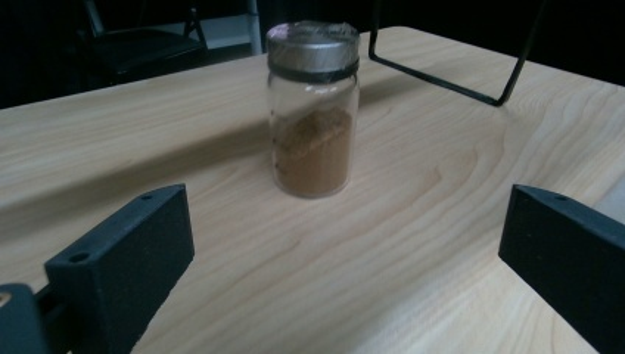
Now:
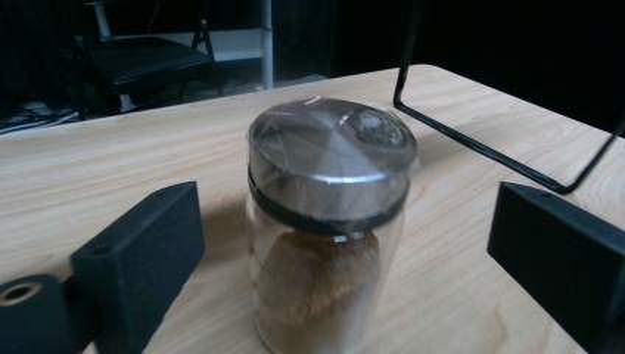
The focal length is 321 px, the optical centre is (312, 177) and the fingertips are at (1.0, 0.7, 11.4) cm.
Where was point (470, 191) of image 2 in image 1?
[427, 107]
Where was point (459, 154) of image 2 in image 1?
[420, 86]
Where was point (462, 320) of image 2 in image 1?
[412, 174]
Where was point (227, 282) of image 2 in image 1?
[254, 164]
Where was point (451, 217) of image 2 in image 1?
[410, 124]
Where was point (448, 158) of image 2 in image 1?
[412, 90]
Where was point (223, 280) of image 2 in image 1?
[250, 164]
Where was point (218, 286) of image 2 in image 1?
[248, 167]
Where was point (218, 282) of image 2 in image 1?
[247, 165]
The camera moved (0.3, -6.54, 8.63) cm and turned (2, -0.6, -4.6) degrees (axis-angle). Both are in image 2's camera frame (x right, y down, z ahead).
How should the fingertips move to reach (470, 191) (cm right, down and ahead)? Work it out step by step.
In image 1: (427, 107)
Lens distortion: small
Without the rotation = (427, 107) rotated by (-2, 0.6, 4.6) degrees = (435, 128)
Shift in y = 128 − 191 = -63 px
Pixels from centre = 128 − 177 = -49 px
Depth = (focal length × move down − pixels from centre × move ahead) / shift = (321 × (-6.54) − (-49) × 8.63) / (-63) = (-2099.34 − (-422.87)) / (-63) = -1676.47 / (-63) = 26.6 cm
Right of the camera ≈ 13.3 cm
Down from the camera ≈ 1.1 cm
From the fingertips = (right, down, depth) − fingertips = (13.3, 1.1, 26.6) − (1.0, 0.7, 11.4) = (12.3, 0.4, 15.2) cm
Between the fingers? no
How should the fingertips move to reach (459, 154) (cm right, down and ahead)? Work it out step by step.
In image 1: (420, 86)
Lens distortion: small
Without the rotation = (420, 86) rotated by (-2, 0.6, 4.6) degrees = (429, 107)
Shift in y = 107 − 154 = -47 px
Pixels from centre = 107 − 177 = -70 px
Depth = (focal length × move down − pixels from centre × move ahead) / shift = (321 × (-6.54) − (-70) × 8.63) / (-47) = (-2099.34 − (-604.1)) / (-47) = -1495.24 / (-47) = 31.8 cm
Right of the camera = (x − centre x) × depth / focal length = (459 − 312) × 31.8 / 321 = 14.6 cm
Down from the camera = (y − centre y) × depth / focal length = (154 − 177) × 31.8 / 321 = -2.3 cm
From the fingertips = (right, down, depth) − fingertips = (14.6, -2.3, 31.8) − (1.0, 0.7, 11.4) = (13.6, -3.0, 20.4) cm
Between the fingers? no
